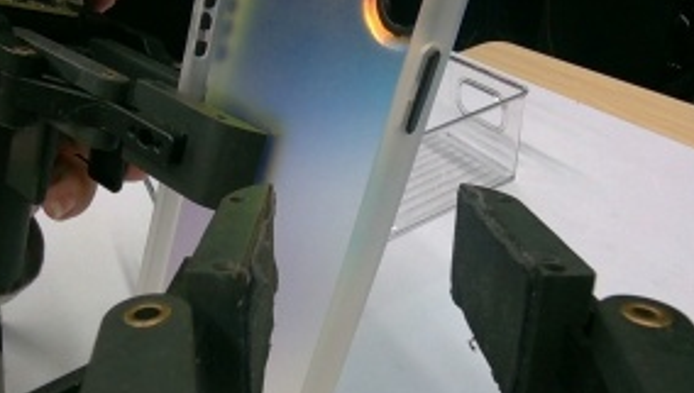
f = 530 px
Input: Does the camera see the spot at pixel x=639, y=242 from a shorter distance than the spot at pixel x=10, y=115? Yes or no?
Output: No
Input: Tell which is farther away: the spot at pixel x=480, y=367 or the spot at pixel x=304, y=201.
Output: spot at pixel x=480, y=367
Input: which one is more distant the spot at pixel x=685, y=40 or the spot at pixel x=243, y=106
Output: spot at pixel x=685, y=40
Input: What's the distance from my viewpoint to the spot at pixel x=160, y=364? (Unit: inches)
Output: 2.1
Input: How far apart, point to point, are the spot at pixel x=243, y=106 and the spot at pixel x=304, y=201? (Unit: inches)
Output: 1.3
